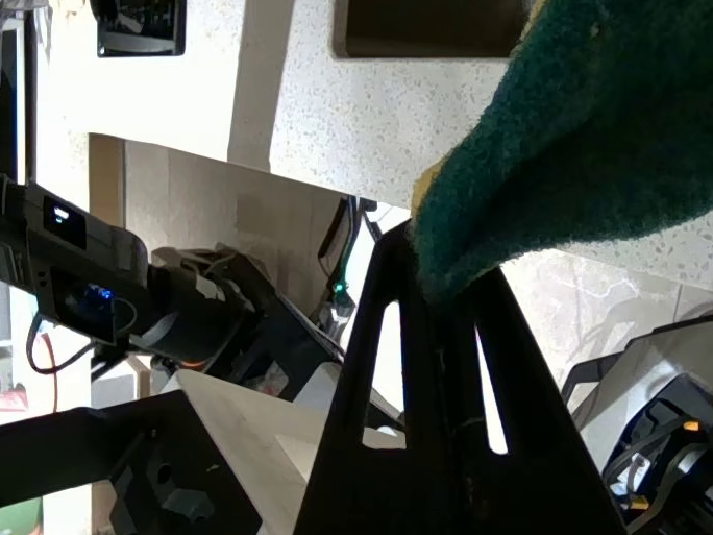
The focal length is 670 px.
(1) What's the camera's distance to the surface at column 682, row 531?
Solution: Depth: 916 millimetres.
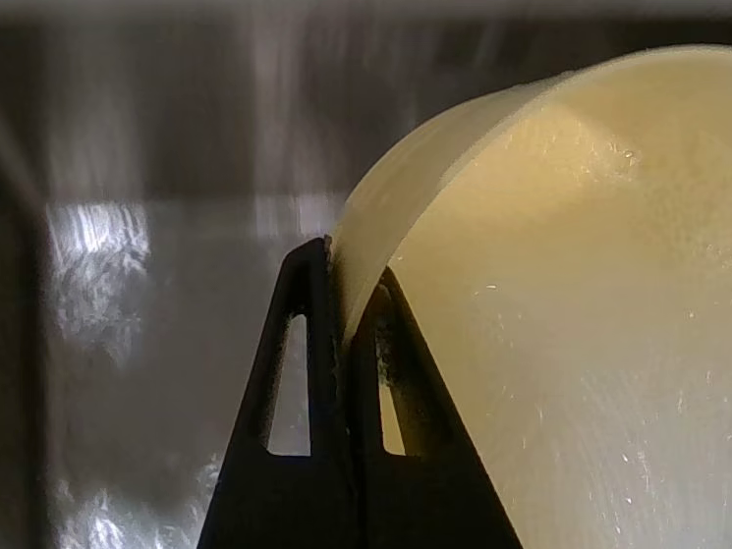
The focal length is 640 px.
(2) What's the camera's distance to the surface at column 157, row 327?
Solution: Depth: 395 millimetres.
